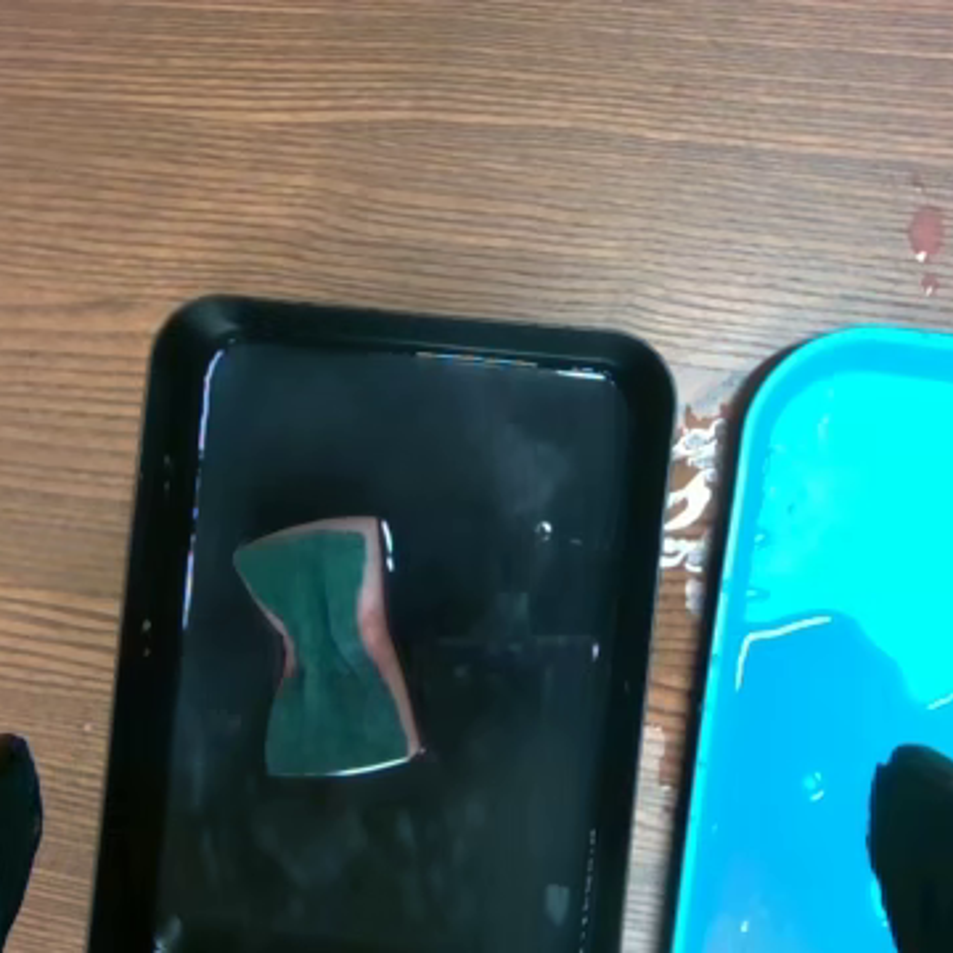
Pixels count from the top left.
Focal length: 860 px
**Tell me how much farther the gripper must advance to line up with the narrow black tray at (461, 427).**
I'd say 9.5 inches.

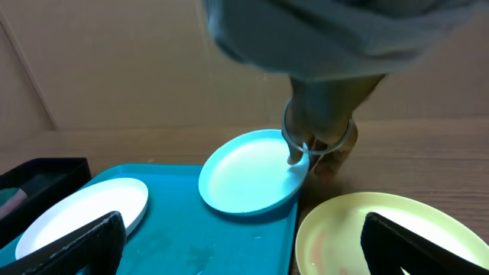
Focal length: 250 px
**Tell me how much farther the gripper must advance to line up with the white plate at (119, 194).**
I'd say 11.2 inches.

